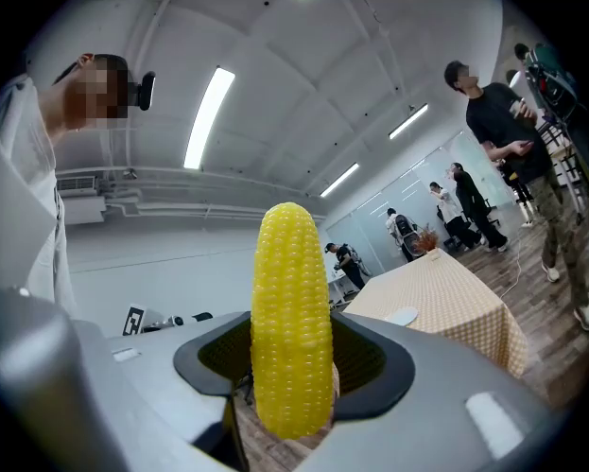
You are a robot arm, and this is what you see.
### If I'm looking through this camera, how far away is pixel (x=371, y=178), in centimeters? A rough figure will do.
383

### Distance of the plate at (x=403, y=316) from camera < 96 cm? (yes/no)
yes

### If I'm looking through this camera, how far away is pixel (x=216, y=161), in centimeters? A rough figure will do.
248

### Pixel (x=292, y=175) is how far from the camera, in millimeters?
3807

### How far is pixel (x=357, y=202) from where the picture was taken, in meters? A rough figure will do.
4.19

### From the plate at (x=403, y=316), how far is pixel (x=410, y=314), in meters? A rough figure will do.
0.03

